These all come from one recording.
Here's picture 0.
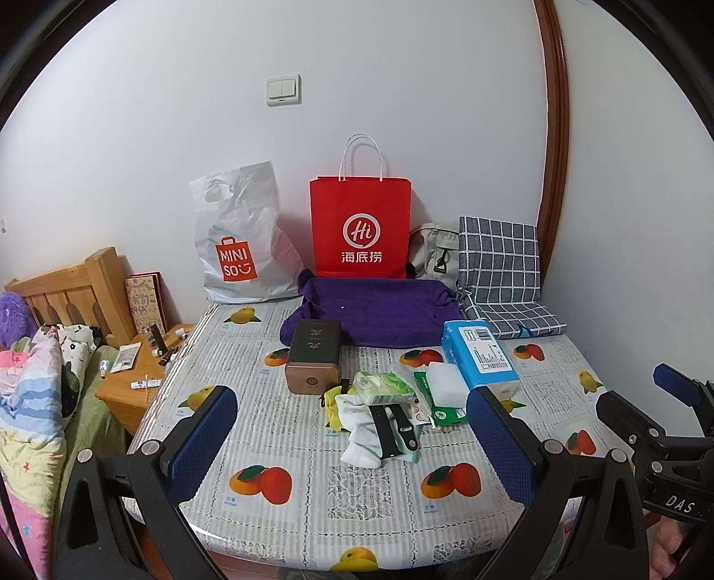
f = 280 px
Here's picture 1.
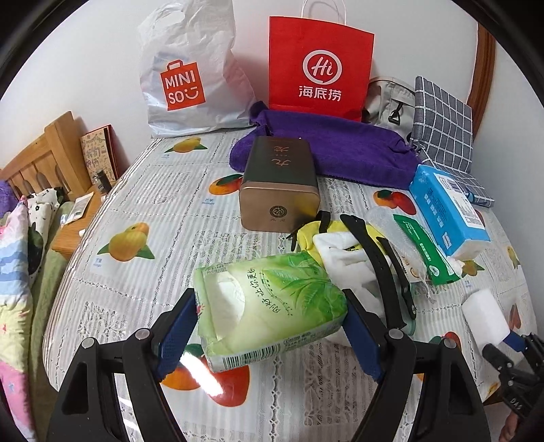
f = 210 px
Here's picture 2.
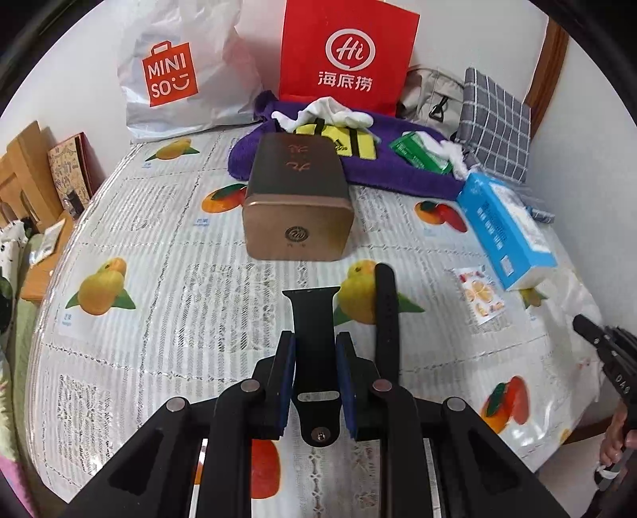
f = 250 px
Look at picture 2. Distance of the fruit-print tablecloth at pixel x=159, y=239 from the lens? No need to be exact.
Its depth is about 8in.

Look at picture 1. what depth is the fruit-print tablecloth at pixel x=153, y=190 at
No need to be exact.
Its depth is about 11in.

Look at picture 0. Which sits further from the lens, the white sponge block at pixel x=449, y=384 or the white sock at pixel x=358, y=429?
The white sponge block.

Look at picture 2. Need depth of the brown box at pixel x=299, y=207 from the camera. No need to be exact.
6in.

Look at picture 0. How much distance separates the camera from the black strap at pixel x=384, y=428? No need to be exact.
That's 13in.

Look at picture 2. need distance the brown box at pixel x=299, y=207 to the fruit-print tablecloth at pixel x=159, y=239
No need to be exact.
Approximately 6in.

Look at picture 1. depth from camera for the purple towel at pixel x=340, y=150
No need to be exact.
Its depth is about 15in.

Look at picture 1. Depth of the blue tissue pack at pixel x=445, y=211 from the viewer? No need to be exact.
I'd say 8in.

